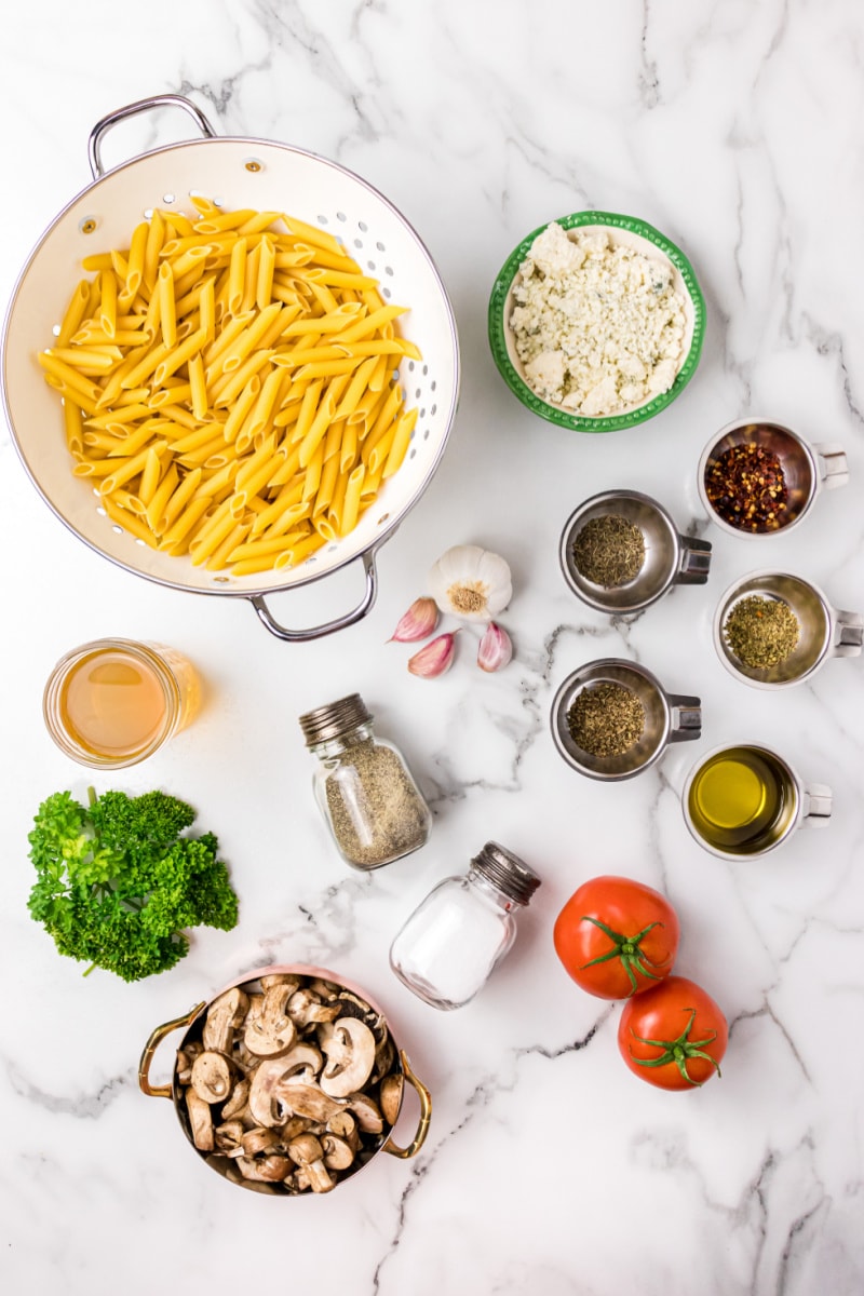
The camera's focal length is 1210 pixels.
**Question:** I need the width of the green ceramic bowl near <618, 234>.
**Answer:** approximately 12 cm

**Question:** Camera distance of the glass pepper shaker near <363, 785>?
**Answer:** approximately 66 cm

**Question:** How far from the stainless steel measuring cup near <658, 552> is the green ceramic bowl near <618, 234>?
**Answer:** approximately 17 cm

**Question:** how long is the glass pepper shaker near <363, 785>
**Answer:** approximately 9 cm

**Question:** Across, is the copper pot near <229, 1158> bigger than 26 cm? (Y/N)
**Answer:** N

